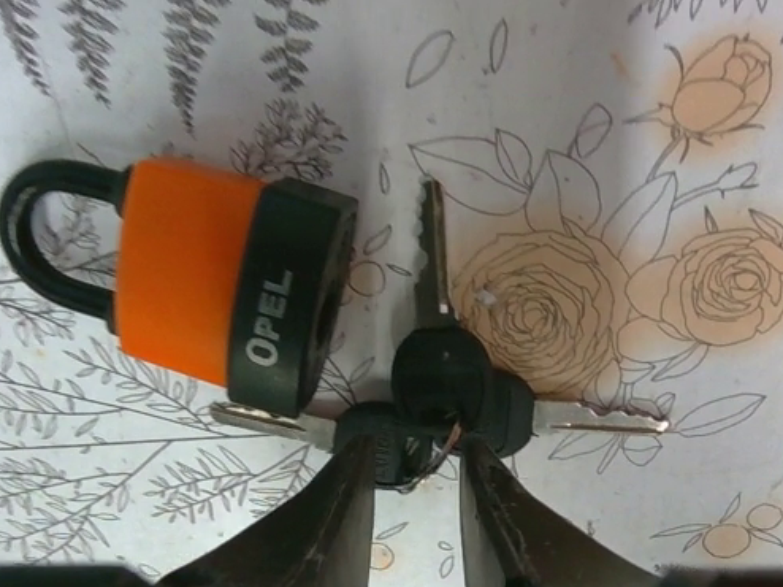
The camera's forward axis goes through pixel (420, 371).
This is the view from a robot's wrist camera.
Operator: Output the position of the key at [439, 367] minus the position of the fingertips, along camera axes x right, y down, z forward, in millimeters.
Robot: [5, -19, 0]
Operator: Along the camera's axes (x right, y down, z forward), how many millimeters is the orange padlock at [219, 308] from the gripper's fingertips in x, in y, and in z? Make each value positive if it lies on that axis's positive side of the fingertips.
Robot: [-38, -30, -18]
